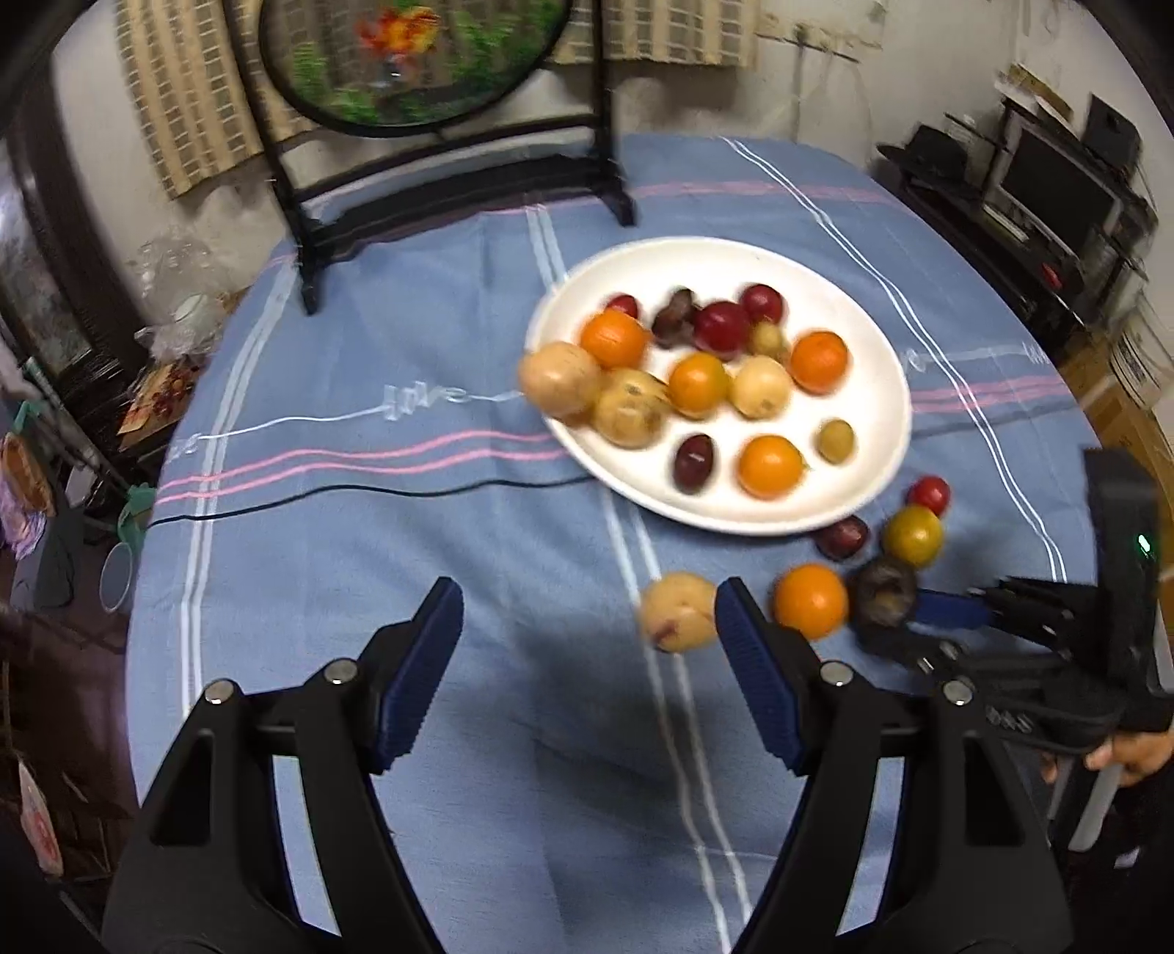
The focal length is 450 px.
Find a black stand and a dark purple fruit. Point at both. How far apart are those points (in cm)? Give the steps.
Black stand: pixel (552, 177), depth ~ 41.4 cm
Dark purple fruit: pixel (695, 455), depth ~ 22.8 cm
Offset across the image ~ 31.9 cm
Depth offset = 41.4 - 22.8 = 18.6 cm
Straight-line distance = sqrt(offset across the image**2 + depth offset**2) = sqrt(31.9**2 + 18.6**2) = 36.9 cm
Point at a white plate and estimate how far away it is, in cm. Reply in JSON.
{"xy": [711, 266], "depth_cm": 33.4}
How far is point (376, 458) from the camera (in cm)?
27.0
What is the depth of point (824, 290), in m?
0.305
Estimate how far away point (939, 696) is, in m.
0.061
